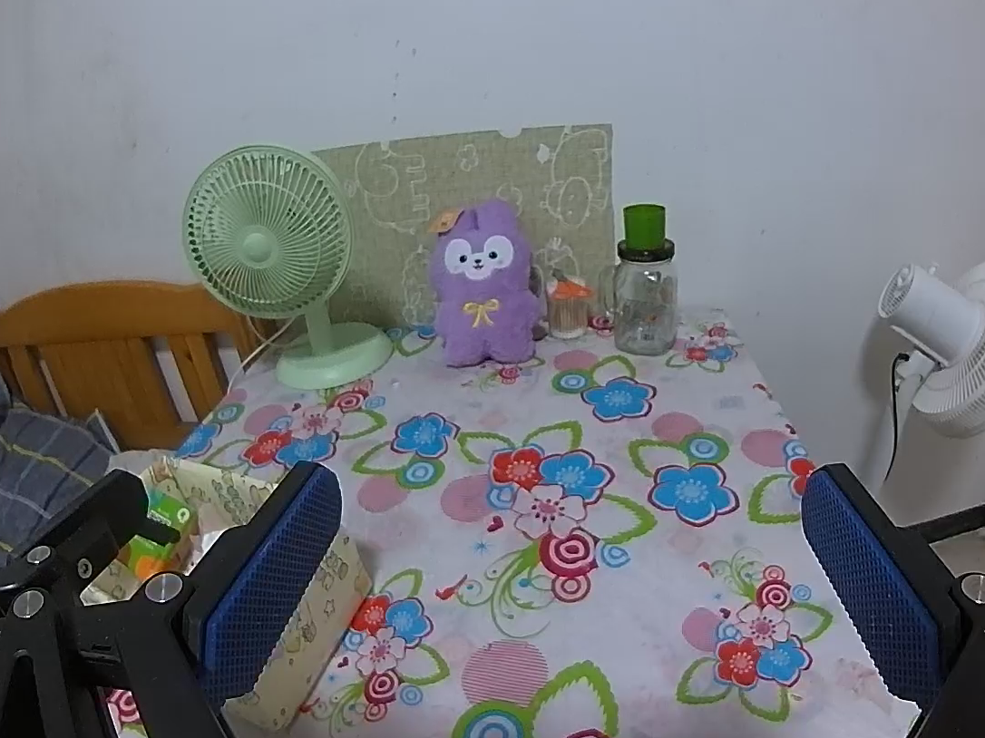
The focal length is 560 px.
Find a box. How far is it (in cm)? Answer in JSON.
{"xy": [223, 500], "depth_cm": 37.5}
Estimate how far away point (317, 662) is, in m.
0.31
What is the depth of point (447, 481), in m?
0.52
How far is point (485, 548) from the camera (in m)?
0.43
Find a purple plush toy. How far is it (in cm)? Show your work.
Pixel: (485, 315)
Edges: (433, 289), (528, 279)
Size in pixels = √((528 - 433)² + (289 - 279)²) = 96 px
Physical size ≈ 12.9 cm
Distance from the camera = focal length × physical size / size in pixels = 560 × 12.9 / 96 = 75.2 cm
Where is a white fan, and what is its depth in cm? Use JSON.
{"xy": [980, 335], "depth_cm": 66.0}
